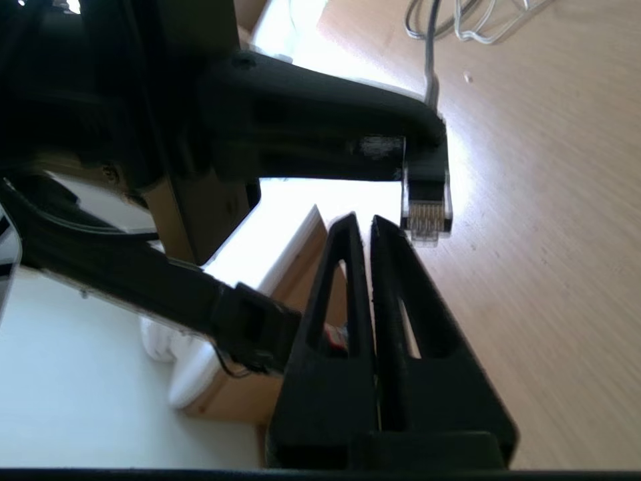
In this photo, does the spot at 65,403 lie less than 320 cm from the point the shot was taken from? Yes.
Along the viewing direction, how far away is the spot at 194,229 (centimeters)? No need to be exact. It's roughly 16 cm from the lens.
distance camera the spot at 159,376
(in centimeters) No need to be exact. Estimated at 216 cm.
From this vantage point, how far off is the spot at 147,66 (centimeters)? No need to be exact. It's roughly 13 cm from the lens.
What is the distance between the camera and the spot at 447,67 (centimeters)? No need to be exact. Depth: 54 cm.
